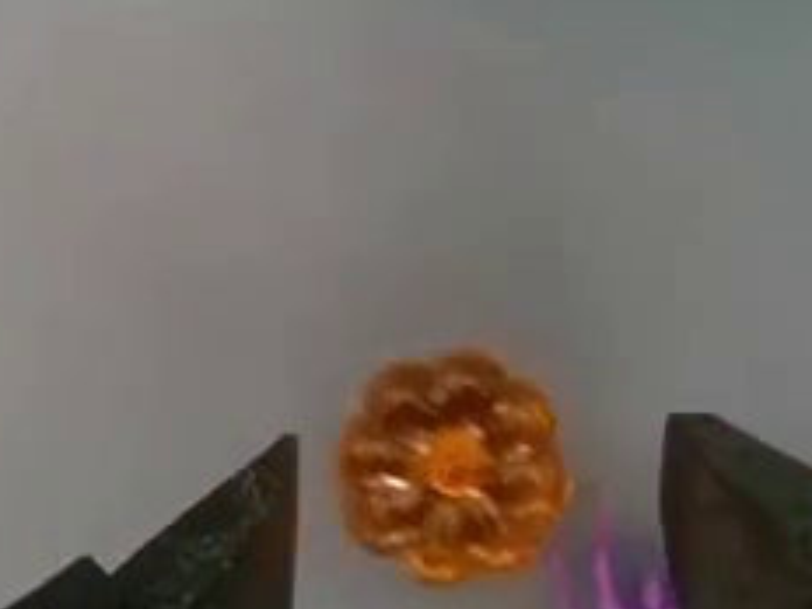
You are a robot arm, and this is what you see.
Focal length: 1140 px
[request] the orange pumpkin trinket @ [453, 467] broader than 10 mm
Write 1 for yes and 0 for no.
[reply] 1
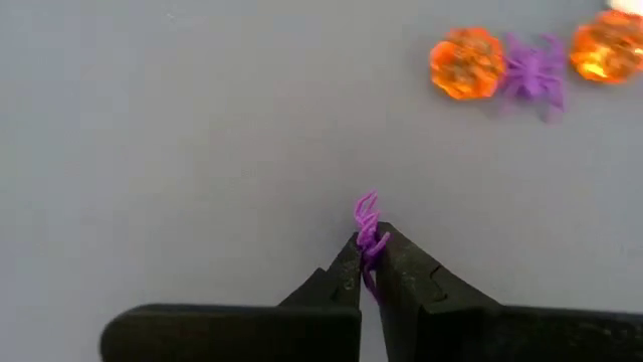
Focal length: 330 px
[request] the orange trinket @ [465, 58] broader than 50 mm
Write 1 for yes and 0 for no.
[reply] 0
